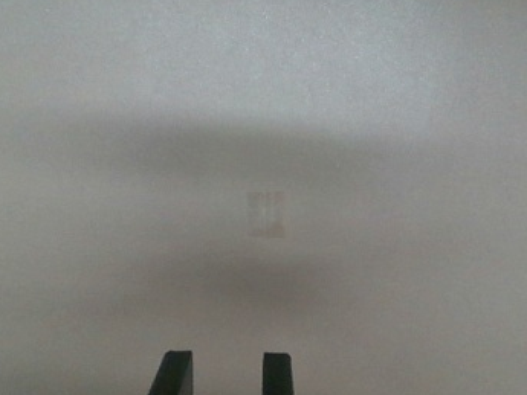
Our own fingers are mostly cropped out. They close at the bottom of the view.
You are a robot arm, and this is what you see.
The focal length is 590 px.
Sighting down the gripper, is the small pale scrap at 266,203 within 33 mm of that line? yes
How far past the fingertips, in the pointing direction, is the small pale scrap at 266,203, in mm? A rough figure will do. Tell me briefly. About 206 mm.
